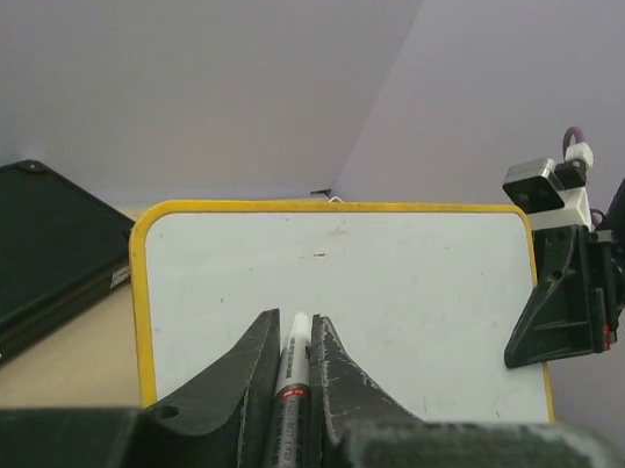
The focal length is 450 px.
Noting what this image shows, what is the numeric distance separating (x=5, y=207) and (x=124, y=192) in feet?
0.70

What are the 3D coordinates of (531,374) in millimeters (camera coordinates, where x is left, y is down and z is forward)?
(-162, 104, 326)

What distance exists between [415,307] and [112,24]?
51.2 cm

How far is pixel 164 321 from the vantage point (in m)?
0.19

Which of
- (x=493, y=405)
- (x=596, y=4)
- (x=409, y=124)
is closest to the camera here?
(x=493, y=405)

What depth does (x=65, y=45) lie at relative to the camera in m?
0.54

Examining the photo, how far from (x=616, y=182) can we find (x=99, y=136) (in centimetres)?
74.5

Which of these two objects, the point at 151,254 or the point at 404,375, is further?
the point at 404,375

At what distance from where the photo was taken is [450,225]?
293 mm

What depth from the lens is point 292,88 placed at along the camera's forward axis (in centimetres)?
78.9

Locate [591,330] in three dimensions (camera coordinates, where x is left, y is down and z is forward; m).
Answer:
(-0.214, 0.074, 0.338)

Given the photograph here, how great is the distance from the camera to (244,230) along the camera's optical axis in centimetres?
22.1

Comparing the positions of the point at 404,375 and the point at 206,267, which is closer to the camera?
the point at 206,267

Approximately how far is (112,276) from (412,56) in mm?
681

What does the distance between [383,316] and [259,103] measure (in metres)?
0.59

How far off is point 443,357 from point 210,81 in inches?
22.10

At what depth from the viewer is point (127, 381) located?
1.507 ft

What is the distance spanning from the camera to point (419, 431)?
0.03 m

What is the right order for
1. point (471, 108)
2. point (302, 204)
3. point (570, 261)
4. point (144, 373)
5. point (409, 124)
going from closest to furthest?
point (144, 373), point (302, 204), point (570, 261), point (471, 108), point (409, 124)

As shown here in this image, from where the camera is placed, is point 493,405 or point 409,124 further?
point 409,124

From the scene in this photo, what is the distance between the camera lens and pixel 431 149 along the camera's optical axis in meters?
0.87

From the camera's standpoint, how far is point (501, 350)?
0.31m

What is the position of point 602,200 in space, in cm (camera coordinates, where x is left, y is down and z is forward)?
(-43.8, -5.1, 67.1)
